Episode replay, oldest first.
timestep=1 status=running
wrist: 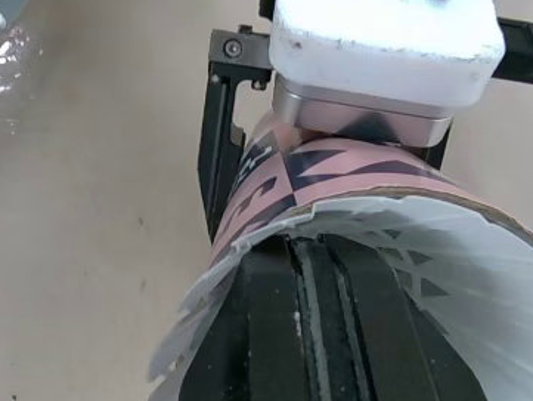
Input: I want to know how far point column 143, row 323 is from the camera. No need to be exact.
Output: 22 cm
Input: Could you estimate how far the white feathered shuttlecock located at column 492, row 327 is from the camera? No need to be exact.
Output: 10 cm
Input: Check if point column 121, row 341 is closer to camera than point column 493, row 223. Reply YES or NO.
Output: NO
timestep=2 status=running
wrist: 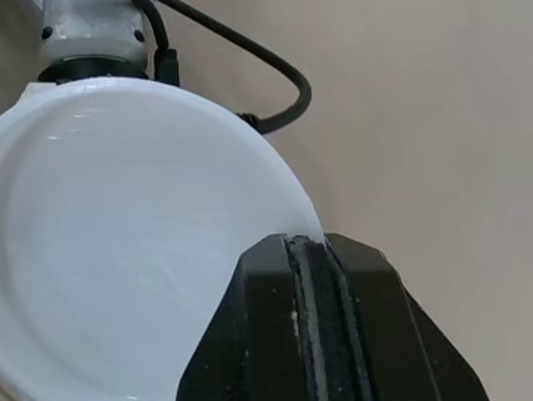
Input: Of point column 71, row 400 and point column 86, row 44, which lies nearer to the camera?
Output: point column 71, row 400
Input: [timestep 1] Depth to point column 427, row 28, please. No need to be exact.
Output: 11 cm
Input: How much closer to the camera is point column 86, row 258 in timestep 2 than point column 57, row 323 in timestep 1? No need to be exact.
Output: 10 cm
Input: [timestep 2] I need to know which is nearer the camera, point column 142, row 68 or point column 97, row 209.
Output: point column 97, row 209
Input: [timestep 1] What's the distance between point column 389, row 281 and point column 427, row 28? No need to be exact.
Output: 6 cm
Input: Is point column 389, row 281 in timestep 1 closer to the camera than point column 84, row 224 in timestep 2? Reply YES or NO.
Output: YES
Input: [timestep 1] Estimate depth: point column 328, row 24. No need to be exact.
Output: 10 cm
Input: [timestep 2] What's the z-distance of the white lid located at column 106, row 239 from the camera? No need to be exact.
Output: 11 cm
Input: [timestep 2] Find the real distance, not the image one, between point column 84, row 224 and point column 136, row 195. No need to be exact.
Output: 1 cm
